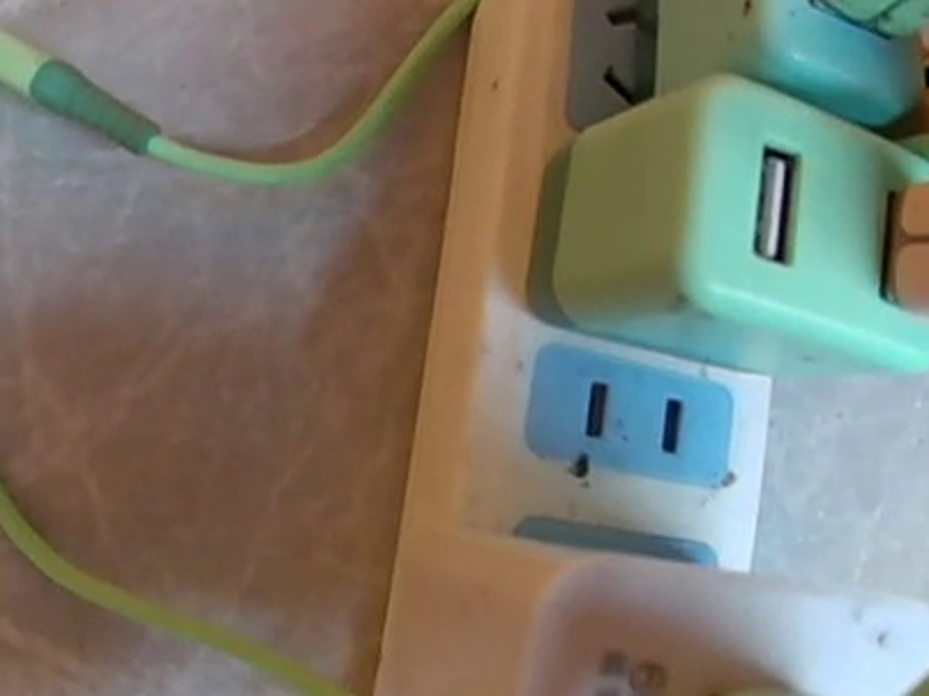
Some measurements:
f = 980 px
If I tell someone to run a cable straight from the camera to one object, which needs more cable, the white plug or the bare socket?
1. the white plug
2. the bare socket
2.
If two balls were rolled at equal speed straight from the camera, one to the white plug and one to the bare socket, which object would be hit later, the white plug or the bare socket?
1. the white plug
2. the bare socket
2.
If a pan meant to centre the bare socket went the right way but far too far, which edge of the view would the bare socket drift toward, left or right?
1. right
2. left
2.
